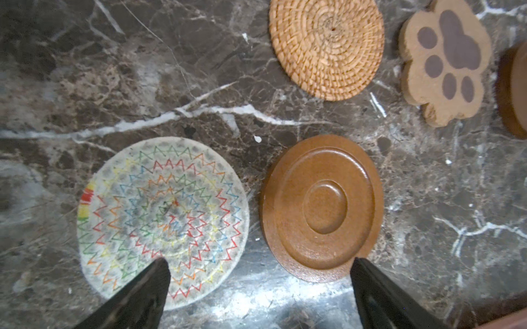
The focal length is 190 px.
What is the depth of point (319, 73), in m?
0.149
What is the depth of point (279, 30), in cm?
14.0
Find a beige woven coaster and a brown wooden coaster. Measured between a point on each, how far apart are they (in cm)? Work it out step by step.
Beige woven coaster: pixel (328, 52), depth: about 15.1 cm
Brown wooden coaster: pixel (322, 207), depth: about 15.0 cm
Difference in the image plane: about 11.9 cm
Depth difference = 15.1 - 15.0 = 0.1 cm
Total distance = sqrt(difference in the image plane^2 + depth difference^2) = sqrt(11.9^2 + 0.1^2) = 11.9 cm
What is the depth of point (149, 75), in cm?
12.4
